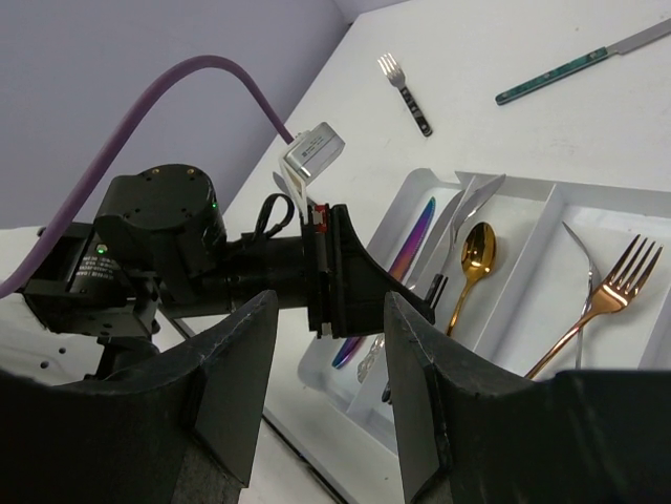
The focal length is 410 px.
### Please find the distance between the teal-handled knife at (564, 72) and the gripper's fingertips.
43.5 centimeters in a straight line.

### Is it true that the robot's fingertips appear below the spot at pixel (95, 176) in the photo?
Yes.

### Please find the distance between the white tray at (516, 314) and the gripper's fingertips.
25.2 centimeters in a straight line.

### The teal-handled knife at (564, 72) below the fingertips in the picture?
No.

